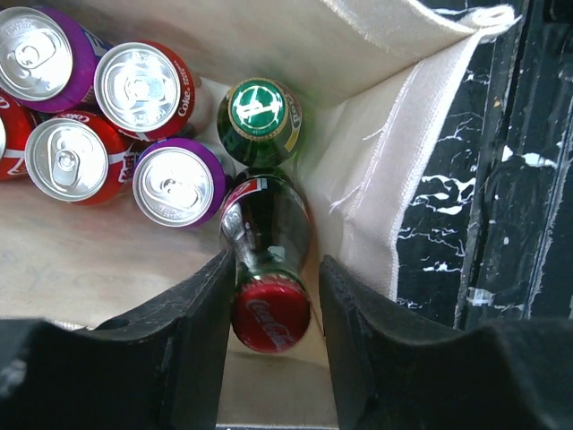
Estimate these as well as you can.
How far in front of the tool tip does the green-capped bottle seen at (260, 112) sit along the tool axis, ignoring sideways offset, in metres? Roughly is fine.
0.06 metres
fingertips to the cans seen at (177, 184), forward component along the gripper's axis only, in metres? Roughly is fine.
0.09 metres
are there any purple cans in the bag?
yes, there are purple cans in with the other drinks.
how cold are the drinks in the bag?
i can't tell how cold they are from a photo.
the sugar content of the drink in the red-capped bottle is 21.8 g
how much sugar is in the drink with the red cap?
it has 21.8 g of sugar.
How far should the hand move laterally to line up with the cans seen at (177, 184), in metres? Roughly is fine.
left: 0.07 metres
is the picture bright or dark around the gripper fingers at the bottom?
pretty dark down there
